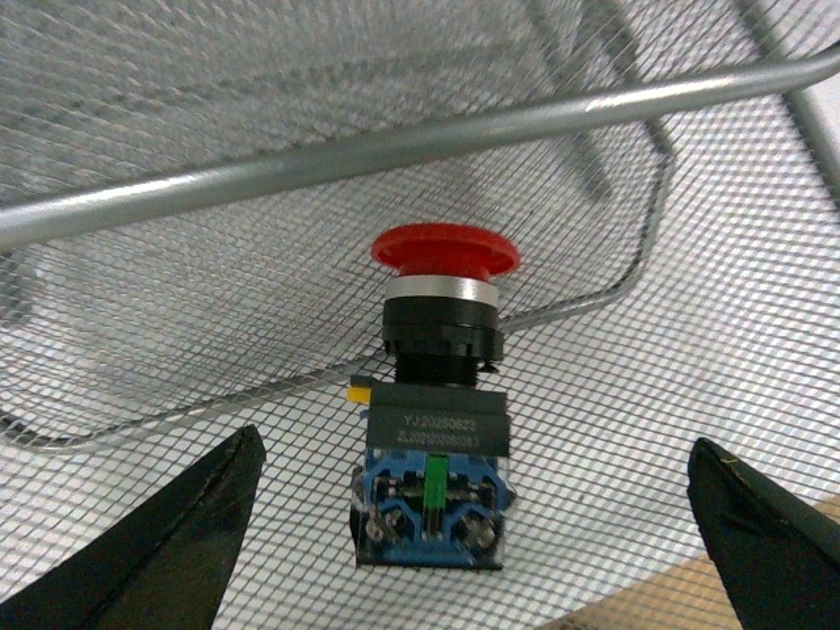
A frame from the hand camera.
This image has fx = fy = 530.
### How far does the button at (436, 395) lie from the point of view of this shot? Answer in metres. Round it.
Approx. 0.11 meters.

